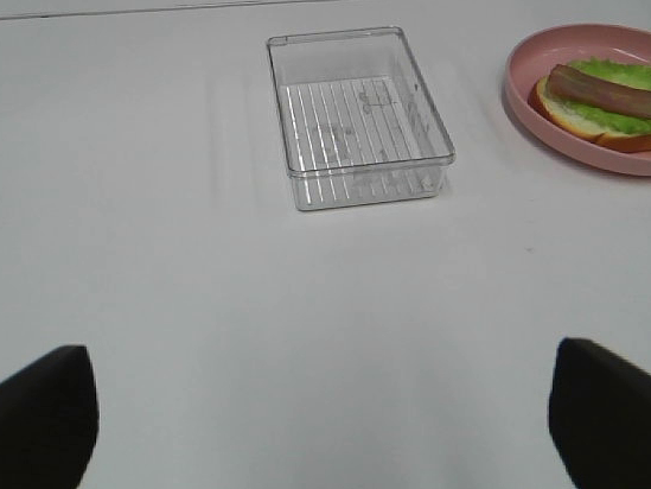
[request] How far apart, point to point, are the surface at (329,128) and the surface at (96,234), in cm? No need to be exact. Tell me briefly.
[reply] Around 23 centimetres, point to point.
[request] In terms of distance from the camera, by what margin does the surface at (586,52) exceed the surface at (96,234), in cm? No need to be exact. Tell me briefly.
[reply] Something like 15 centimetres.
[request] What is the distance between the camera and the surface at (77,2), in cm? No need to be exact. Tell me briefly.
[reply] Somewhere near 68 centimetres.
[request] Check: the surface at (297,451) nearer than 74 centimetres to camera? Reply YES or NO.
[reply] YES
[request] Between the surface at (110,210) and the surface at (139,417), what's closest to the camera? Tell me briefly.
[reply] The surface at (139,417), it seems.
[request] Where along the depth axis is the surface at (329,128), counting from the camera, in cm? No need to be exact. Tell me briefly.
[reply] 55 centimetres.
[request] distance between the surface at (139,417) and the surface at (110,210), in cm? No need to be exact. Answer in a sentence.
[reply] My estimate is 18 centimetres.
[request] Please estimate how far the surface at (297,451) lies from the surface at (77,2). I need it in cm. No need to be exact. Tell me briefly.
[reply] Somewhere around 59 centimetres.
